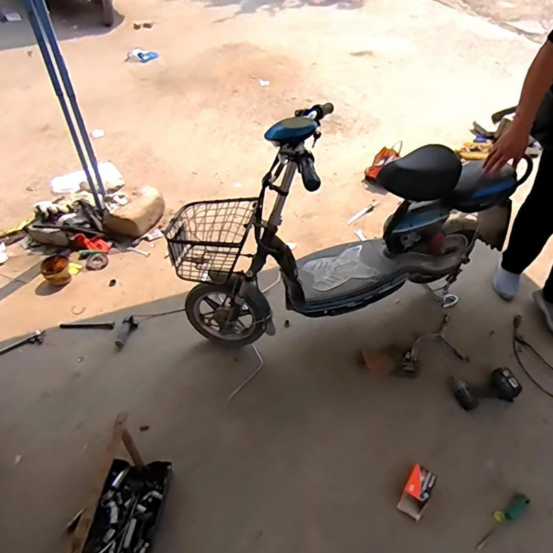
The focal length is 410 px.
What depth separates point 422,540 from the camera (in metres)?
1.24

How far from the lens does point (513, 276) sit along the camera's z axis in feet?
5.88

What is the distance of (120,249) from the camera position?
2.00m

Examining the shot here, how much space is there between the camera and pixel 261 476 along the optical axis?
133.9cm

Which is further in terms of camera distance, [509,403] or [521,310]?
[521,310]

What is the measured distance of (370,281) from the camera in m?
1.52

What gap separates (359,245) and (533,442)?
2.938 feet

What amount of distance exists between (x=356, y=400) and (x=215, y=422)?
0.52 metres

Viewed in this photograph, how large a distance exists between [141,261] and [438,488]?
152.1cm

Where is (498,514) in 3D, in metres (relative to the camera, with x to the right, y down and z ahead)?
(0.663, 0.710, 1.235)

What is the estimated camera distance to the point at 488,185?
4.666ft

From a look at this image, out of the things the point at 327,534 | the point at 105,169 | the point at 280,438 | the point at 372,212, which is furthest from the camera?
the point at 105,169

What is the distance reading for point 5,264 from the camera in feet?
6.21

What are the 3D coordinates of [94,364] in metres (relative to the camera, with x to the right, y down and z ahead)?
(-0.695, 0.336, 1.579)

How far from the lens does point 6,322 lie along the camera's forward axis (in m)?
1.66

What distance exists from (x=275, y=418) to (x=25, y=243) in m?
1.48

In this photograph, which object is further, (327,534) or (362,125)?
(362,125)

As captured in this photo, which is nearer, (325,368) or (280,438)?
(280,438)

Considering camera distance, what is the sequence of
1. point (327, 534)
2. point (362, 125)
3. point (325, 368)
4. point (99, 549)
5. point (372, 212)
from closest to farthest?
point (99, 549), point (327, 534), point (325, 368), point (372, 212), point (362, 125)

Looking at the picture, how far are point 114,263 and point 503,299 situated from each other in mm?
1737

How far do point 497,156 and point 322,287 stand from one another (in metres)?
0.72

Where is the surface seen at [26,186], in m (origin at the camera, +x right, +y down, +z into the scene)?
(-1.403, -0.506, 2.321)

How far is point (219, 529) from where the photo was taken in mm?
1223
